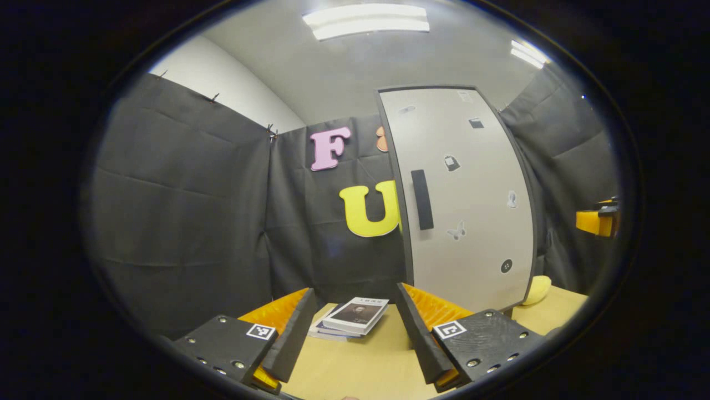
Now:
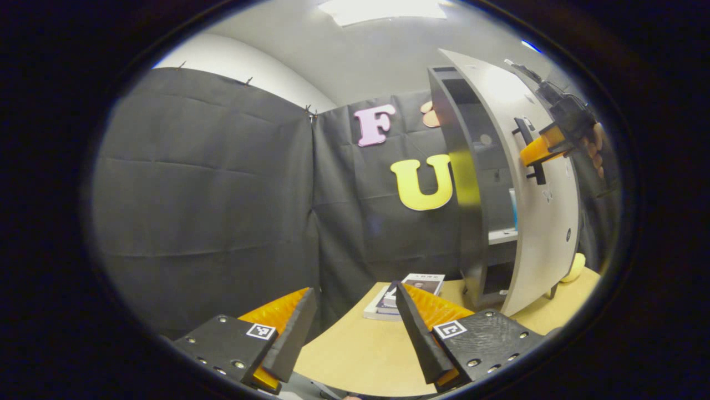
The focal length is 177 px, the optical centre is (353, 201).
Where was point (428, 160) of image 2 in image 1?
[377, 186]
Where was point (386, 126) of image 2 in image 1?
[339, 151]
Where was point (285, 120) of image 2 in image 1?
[244, 141]
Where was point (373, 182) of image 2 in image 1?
[322, 208]
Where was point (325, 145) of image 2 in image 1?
[281, 167]
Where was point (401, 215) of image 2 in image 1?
[348, 241]
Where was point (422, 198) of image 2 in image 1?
[368, 224]
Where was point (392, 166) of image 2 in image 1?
[341, 192]
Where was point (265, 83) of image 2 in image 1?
[233, 99]
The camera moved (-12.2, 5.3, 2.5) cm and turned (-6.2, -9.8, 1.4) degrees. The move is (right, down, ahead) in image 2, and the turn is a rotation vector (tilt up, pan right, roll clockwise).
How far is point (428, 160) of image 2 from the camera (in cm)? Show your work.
In image 1: (377, 186)
Lens distortion: too large to triangulate
Estimated depth ≈ 88.5 cm
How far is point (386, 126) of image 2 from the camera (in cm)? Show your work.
In image 1: (339, 151)
Lens distortion: too large to triangulate
Estimated depth ≈ 102.3 cm
